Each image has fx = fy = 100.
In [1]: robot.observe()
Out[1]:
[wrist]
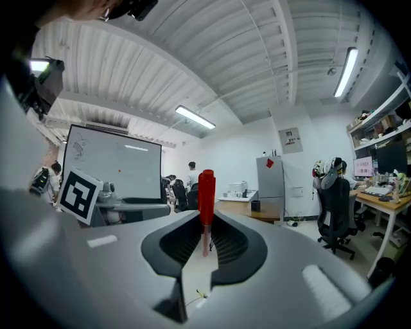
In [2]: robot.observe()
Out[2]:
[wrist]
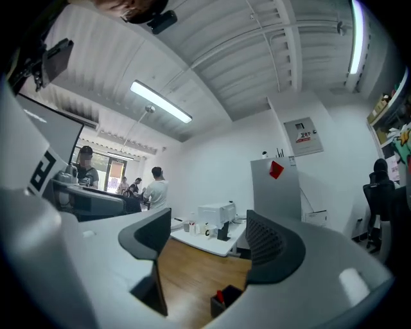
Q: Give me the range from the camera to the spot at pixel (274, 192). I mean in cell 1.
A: Its depth is about 5.4 ft.
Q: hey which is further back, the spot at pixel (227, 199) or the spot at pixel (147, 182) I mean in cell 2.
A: That's the spot at pixel (147, 182).
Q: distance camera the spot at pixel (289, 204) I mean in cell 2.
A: The depth is 2.5 ft.
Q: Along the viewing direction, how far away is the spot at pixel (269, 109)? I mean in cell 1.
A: I'd estimate 7.1 ft.
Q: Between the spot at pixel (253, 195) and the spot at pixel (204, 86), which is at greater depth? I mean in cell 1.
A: Farther: the spot at pixel (253, 195)
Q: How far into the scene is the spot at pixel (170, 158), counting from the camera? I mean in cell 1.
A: It's roughly 16.3 ft from the lens.
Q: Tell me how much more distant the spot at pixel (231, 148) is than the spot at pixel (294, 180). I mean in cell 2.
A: Just about 3.6 ft.
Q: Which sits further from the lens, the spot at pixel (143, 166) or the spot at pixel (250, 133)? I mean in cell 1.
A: The more distant is the spot at pixel (250, 133).
